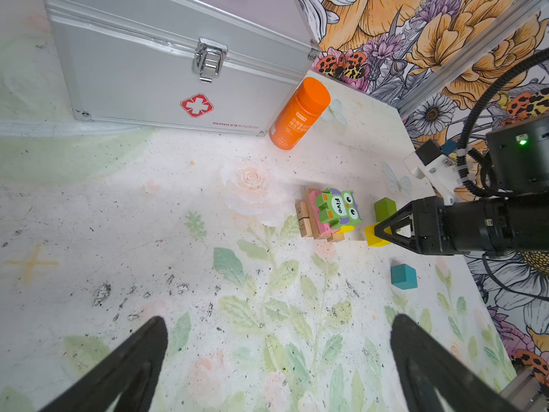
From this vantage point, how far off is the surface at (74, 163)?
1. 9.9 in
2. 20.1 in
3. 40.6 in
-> 1.
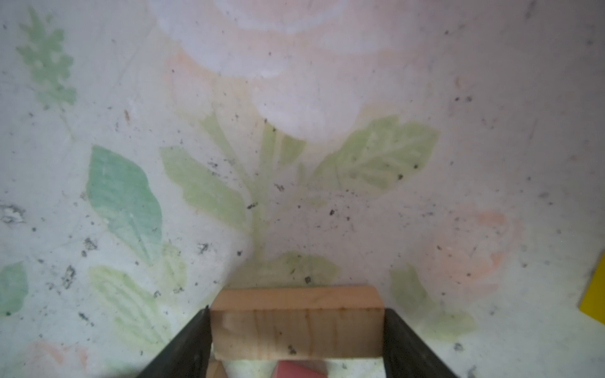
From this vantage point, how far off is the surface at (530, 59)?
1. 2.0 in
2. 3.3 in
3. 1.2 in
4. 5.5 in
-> 2.
